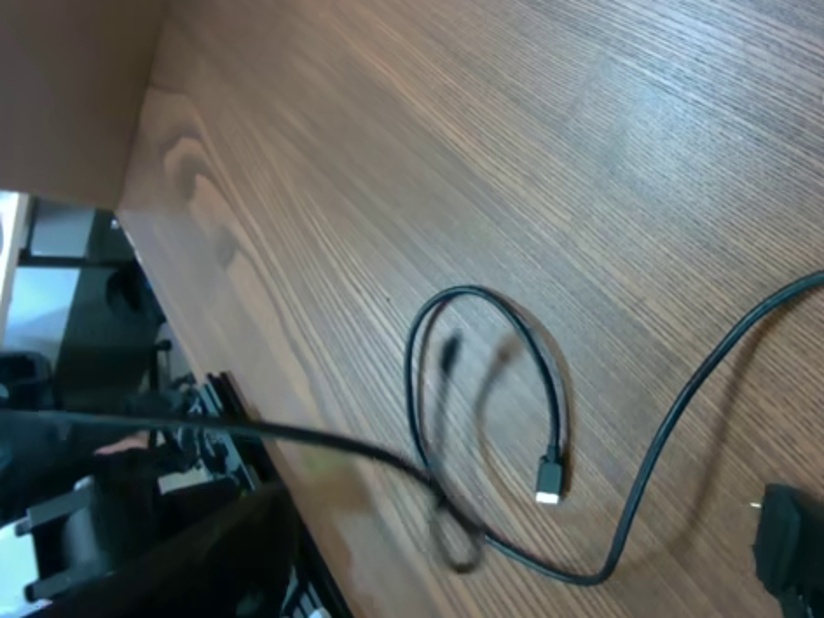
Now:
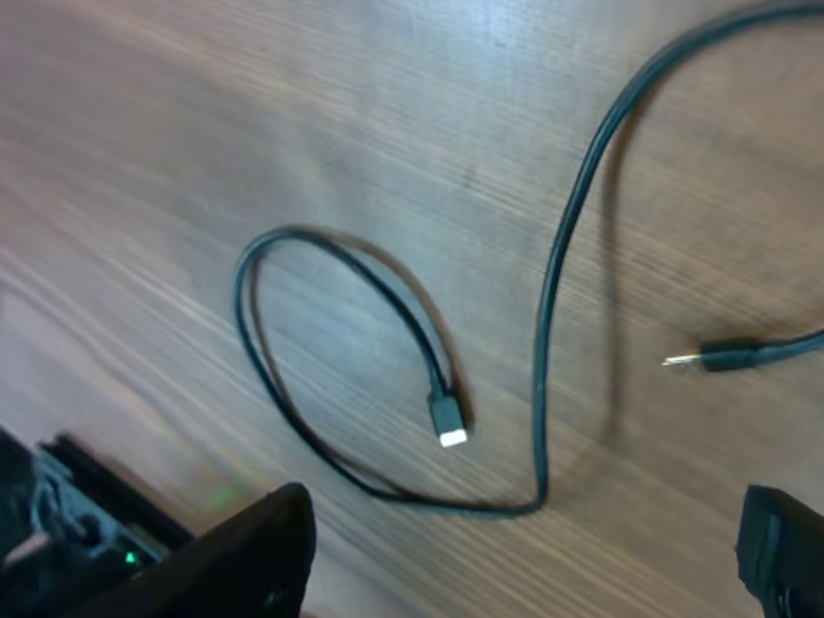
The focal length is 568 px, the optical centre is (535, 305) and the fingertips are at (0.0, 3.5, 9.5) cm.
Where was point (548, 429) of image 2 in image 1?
[632, 522]
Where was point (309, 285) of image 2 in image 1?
[478, 335]
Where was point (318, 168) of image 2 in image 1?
[523, 255]
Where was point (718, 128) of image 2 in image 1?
out of view
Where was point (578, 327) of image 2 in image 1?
[684, 449]
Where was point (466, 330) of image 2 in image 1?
[590, 417]
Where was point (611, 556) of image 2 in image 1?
out of view
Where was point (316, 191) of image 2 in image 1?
[515, 270]
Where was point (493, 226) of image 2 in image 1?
[643, 347]
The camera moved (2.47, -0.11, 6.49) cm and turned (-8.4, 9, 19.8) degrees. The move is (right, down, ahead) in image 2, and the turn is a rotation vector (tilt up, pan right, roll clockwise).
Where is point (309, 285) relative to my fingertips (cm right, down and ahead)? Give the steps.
In image 1: (478, 335)
Lens distortion: small
With the camera's turn undone = (478, 335) rotated by (8.4, -9, -19.8) degrees = (387, 286)
Parallax in x = 387 − 309 = 78 px
Pixels from centre = 387 − 535 = -148 px
Depth = (focal length × move right − pixels from centre × move ahead) ÷ parallax = (568 × 2.47 − (-148) × 6.49) ÷ 78 = (1402.96 − (-960.52)) ÷ 78 = 2363.48 ÷ 78 = 30.3 cm
Right of the camera = (x − centre x) × depth ÷ focal length = (309 − 535) × 30.3 ÷ 568 = -12.1 cm
Down from the camera = (y − centre y) × depth ÷ focal length = (285 − 305) × 30.3 ÷ 568 = -1.1 cm
From the fingertips = (right, down, depth) − fingertips = (-12.1, -1.1, 30.3) − (0.0, 3.5, 9.5) = (-12.1, -4.6, 20.8) cm
Is that point where the fingertips would close? no
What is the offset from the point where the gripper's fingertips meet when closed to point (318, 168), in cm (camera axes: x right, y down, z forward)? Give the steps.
In image 1: (523, 255)
Lens distortion: small
With the camera's turn undone = (523, 255) rotated by (8.4, -9, -19.8) degrees = (401, 192)
Parallax in x = 401 − 318 = 83 px
Pixels from centre = 401 − 535 = -134 px
Depth = (focal length × move right − pixels from centre × move ahead) ÷ parallax = (568 × 2.47 − (-134) × 6.49) ÷ 83 = (1402.96 − (-869.66)) ÷ 83 = 2272.62 ÷ 83 = 27.4 cm
Right of the camera = (x − centre x) × depth ÷ focal length = (318 − 535) × 27.4 ÷ 568 = -10.5 cm
Down from the camera = (y − centre y) × depth ÷ focal length = (168 − 305) × 27.4 ÷ 568 = -6.6 cm
From the fingertips = (right, down, depth) − fingertips = (-10.5, -6.6, 27.4) − (0.0, 3.5, 9.5) = (-10.5, -10.1, 17.9) cm
Is that point where the fingertips would close? no
